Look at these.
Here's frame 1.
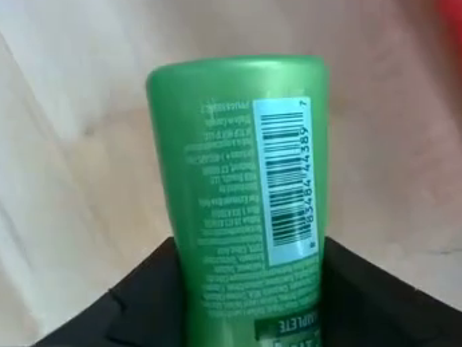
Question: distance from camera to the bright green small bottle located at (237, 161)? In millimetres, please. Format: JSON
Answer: {"result_mm": 81}

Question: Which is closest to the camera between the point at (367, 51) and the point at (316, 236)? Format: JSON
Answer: {"result": "point at (316, 236)"}

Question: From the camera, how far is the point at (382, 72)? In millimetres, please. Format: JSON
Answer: {"result_mm": 159}

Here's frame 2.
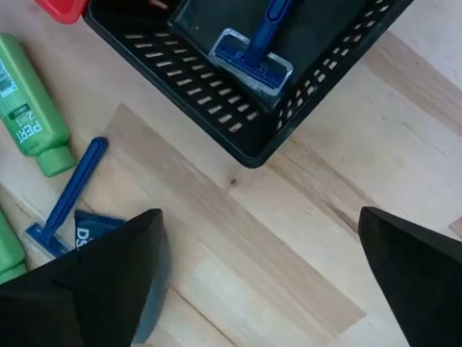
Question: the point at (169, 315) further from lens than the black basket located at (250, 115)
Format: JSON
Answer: {"result": true}

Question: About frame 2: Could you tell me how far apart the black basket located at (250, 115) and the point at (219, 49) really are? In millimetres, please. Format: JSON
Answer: {"result_mm": 39}

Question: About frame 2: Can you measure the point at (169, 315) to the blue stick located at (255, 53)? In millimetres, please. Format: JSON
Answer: {"result_mm": 210}

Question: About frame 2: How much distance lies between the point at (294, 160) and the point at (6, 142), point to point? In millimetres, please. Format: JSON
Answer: {"result_mm": 232}

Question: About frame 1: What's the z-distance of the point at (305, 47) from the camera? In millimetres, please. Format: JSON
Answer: {"result_mm": 159}

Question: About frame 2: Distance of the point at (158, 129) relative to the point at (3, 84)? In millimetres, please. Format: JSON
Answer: {"result_mm": 106}

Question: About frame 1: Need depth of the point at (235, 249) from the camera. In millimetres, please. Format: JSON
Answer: {"result_mm": 83}

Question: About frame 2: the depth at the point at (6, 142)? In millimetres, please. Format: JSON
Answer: {"result_mm": 257}

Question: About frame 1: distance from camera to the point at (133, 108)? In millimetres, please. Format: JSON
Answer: {"result_mm": 164}

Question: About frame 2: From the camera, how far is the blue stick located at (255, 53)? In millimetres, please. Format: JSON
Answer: {"result_mm": 164}

